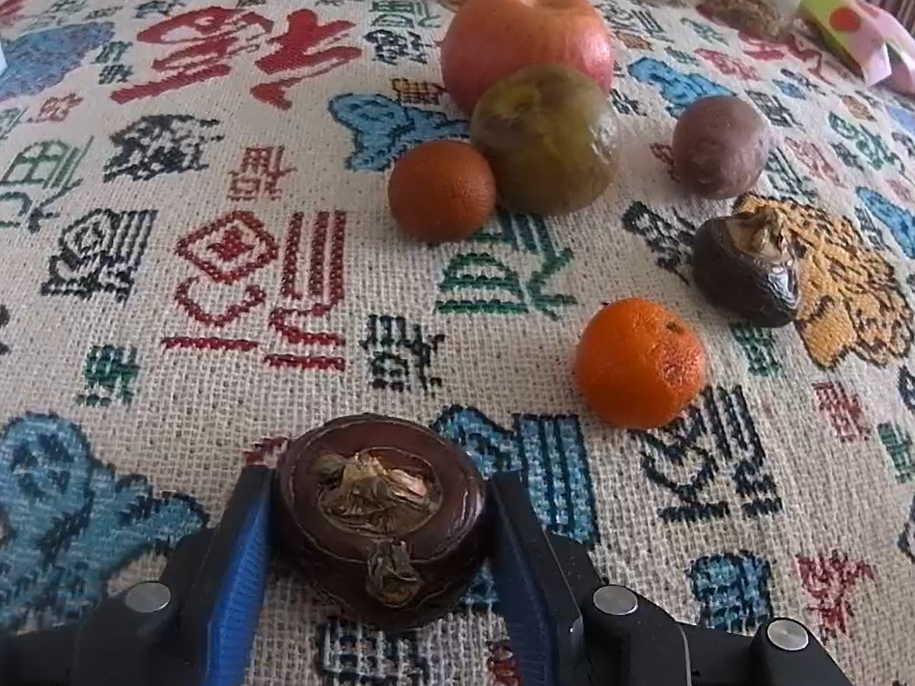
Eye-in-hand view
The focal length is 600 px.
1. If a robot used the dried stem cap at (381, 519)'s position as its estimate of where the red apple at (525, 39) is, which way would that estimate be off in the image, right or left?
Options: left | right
left
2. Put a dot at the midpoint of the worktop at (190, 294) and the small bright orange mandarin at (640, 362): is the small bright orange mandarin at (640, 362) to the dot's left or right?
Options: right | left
right
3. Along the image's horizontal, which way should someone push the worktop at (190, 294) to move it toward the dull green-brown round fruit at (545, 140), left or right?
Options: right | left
right
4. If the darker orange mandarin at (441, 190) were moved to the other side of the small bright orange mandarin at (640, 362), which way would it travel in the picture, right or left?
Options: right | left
right
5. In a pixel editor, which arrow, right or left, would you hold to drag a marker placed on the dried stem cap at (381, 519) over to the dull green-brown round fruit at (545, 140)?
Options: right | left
right
